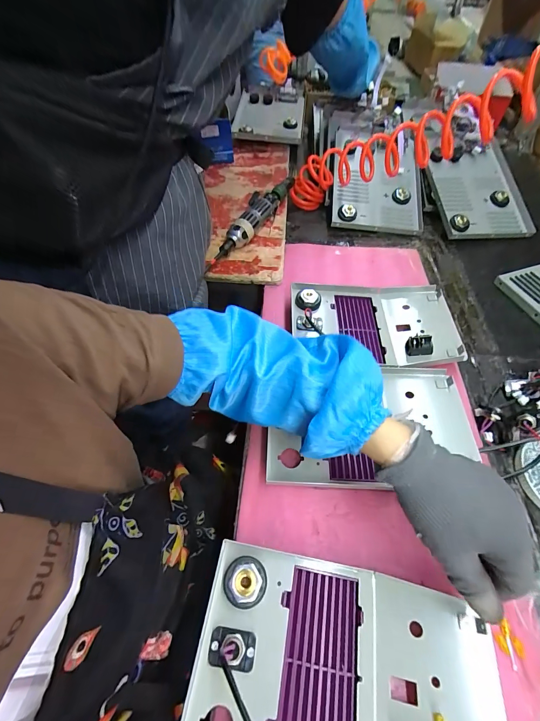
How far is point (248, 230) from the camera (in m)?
0.567
